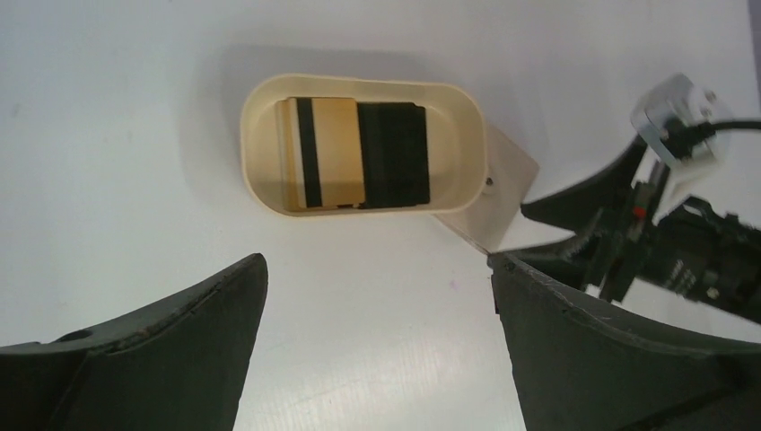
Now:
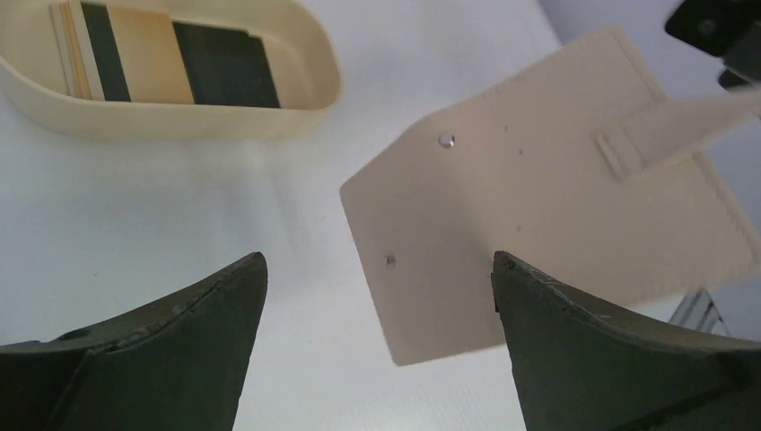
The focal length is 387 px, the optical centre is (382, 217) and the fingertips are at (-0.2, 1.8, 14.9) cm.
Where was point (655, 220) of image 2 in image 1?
out of view
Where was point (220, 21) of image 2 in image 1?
[392, 99]
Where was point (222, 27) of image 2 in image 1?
[393, 102]
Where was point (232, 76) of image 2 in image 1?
[396, 154]
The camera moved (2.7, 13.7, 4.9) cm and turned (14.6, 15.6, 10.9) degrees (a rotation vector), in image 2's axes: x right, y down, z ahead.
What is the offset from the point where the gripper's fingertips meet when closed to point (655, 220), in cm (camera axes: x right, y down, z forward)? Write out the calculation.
Match in image 1: out of view, so can't triangulate
Estimated depth ≈ 13.4 cm
Right of the camera = (x - centre x) · depth / focal length = (655 - 382) · 13.4 / 387 = 9.5 cm
Down from the camera = (y - centre y) · depth / focal length = (220 - 217) · 13.4 / 387 = 0.1 cm
From the fingertips = (right, down, depth) - fingertips = (9.5, 0.1, 13.4) - (-0.2, 1.8, 14.9) = (9.7, -1.7, -1.5) cm
Would closing now pinch that exact spot? no
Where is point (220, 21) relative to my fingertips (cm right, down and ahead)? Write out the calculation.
Match in image 1: (392, 99)
Lens distortion: small
Without the rotation = (392, 99) rotated by (-14.6, -15.6, -10.9) degrees = (273, 209)
Disparity in y = 209 - 21 = 188 px
Pixels from centre = 209 - 217 = -8 px
Depth = (focal length · move down - pixels from centre · move ahead) / disparity = (387 · 13.7 - (-8) · 4.9) / 188 = (5301.9 - (-39.2)) / 188 = 5341.1 / 188 = 28.4 cm
Right of the camera ≈ -12.0 cm
Down from the camera ≈ -14.5 cm
From the fingertips = (right, down, depth) - fingertips = (-12.0, -14.5, 28.4) - (-0.2, 1.8, 14.9) = (-11.8, -16.3, 13.5) cm
Would closing now pinch that exact spot? no
